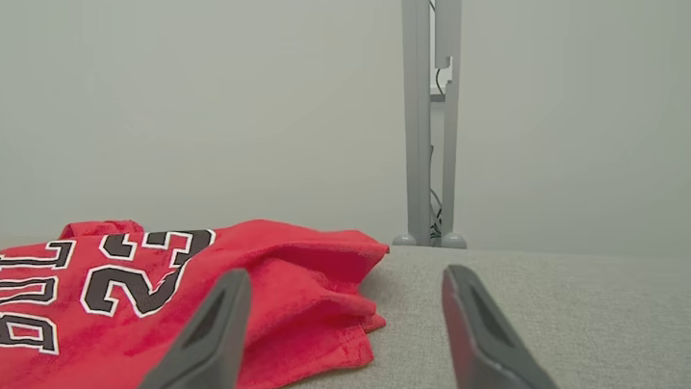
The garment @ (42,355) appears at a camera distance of 27.7 centimeters.
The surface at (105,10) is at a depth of 72.5 centimeters.
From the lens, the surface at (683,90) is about 58.0 centimeters away.
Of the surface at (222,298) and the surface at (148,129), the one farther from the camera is the surface at (148,129).
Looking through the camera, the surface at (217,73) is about 71.8 centimeters away.
